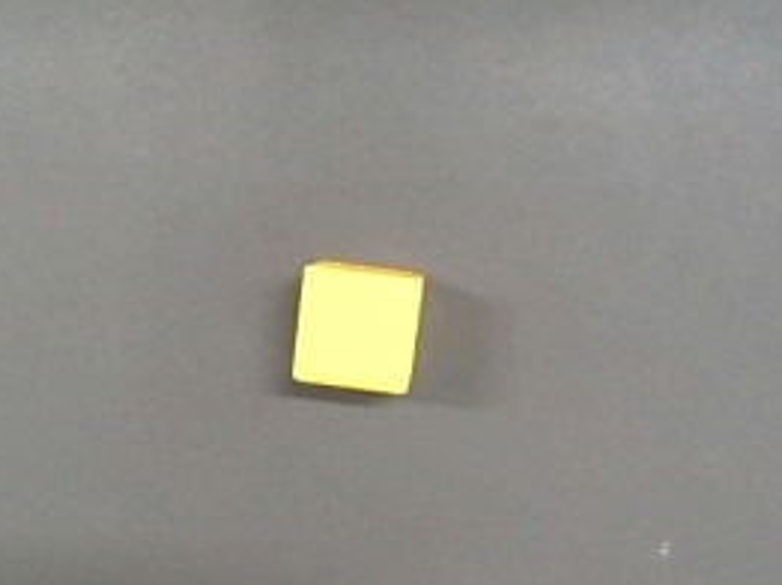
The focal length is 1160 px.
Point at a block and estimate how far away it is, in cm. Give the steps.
Location: (359, 311)
Edges: (350, 390), (365, 266)
Apparent span = sqrt((365 - 350)**2 + (390 - 266)**2) = 125 px
Actual span ~ 5.4 cm
Depth = focal length * actual span / apparent span = 1160 * 5.4 / 125 = 50.1 cm
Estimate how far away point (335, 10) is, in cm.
52.1
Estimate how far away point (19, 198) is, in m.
0.54
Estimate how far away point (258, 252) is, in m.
0.54
